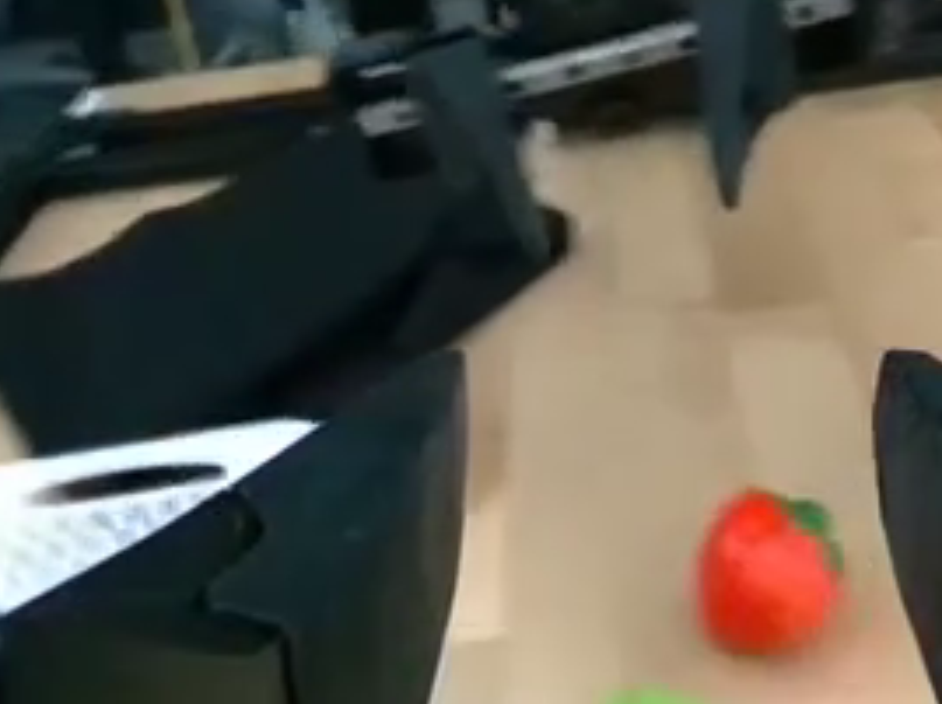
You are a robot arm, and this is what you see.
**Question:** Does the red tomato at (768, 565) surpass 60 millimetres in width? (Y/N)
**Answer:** N

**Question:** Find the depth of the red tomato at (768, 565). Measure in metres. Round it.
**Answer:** 0.33 metres

